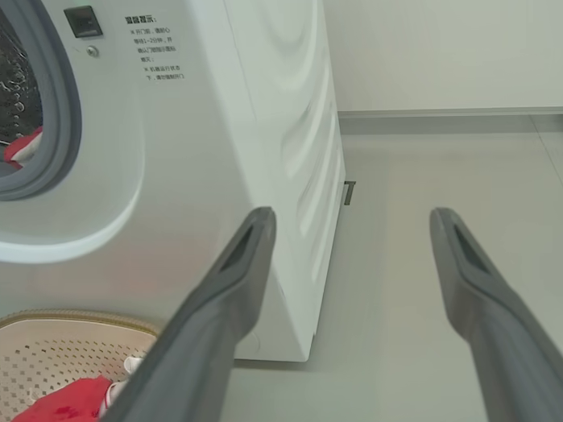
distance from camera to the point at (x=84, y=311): 0.528 m
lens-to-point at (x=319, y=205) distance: 0.600 m
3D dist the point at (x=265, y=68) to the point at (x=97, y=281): 0.309 m
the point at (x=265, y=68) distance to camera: 0.376 m
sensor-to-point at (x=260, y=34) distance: 0.362 m
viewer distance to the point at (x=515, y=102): 0.822 m
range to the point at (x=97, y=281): 0.487 m
